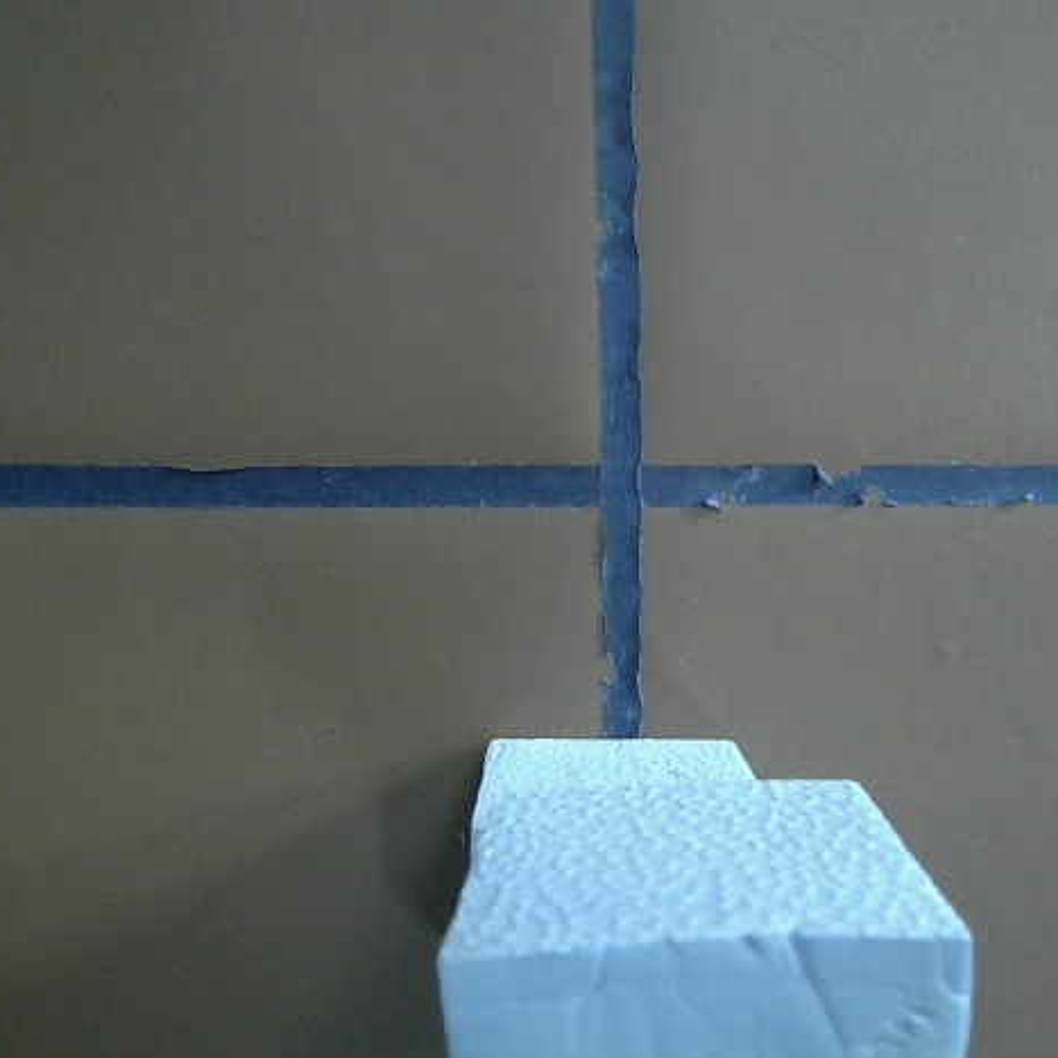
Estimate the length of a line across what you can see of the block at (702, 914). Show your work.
True size ≈ 6.7 cm
Edge pixels: (456, 914), (954, 914)
Apparent size = 954 - 456 = 498 px
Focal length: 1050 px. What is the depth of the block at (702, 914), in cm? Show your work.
Distance = focal length * true size / apparent size = 1050 * 6.7 / 498 = 14.1 cm
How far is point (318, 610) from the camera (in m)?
0.25
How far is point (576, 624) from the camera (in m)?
0.25
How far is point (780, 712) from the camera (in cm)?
25.8
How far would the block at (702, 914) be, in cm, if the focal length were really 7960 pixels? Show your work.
Distance = focal length * true size / apparent size = 7960 * 6.7 / 498 = 107.1 cm
